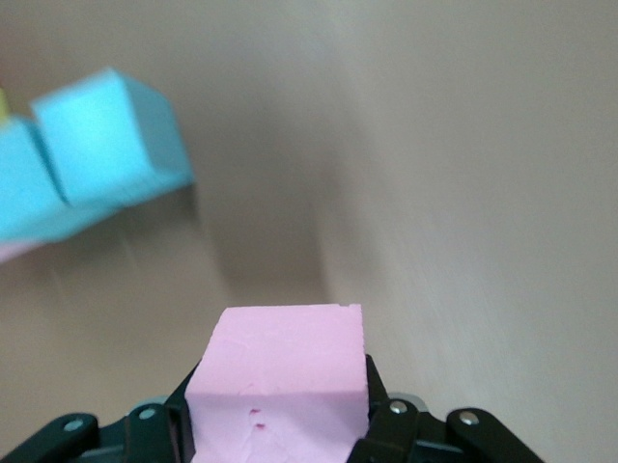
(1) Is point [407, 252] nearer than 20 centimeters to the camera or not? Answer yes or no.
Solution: no
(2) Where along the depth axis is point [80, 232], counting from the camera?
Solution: 29 centimeters
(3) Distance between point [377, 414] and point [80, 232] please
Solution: 27 centimeters
